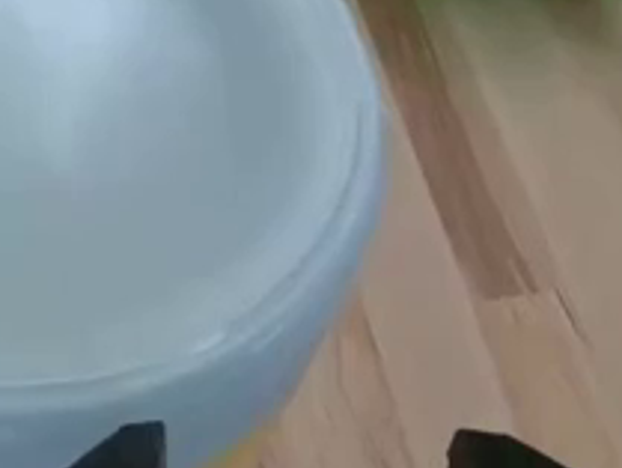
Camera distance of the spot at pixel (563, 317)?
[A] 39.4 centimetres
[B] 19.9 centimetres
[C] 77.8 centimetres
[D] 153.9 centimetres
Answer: [A]
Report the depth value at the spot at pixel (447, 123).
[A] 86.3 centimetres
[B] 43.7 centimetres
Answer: [B]
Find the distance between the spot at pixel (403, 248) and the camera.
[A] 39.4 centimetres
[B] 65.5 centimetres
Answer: [A]
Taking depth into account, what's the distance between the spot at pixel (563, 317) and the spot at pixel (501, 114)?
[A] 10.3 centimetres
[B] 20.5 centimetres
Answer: [A]
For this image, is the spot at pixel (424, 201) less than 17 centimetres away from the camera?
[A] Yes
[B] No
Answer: [B]
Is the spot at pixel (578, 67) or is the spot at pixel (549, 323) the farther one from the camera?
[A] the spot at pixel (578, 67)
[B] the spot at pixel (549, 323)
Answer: [A]
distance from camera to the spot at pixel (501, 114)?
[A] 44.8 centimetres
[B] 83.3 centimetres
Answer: [A]
